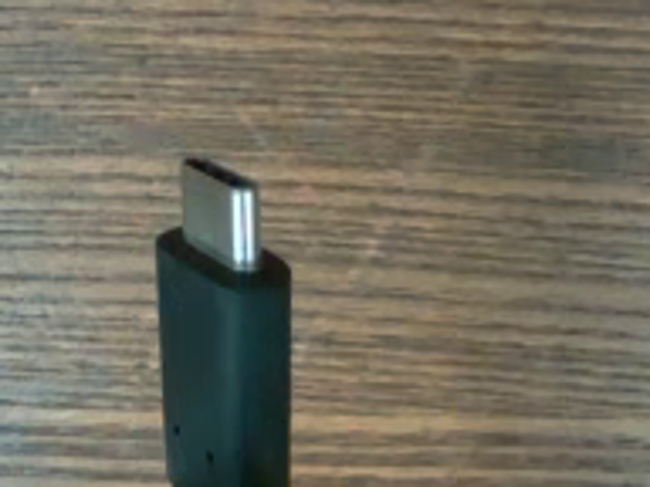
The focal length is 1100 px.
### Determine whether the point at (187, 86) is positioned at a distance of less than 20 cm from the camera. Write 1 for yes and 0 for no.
1

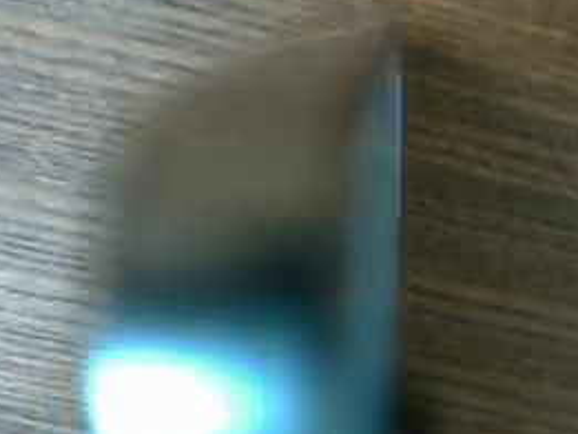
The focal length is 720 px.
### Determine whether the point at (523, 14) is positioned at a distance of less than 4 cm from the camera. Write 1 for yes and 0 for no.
0

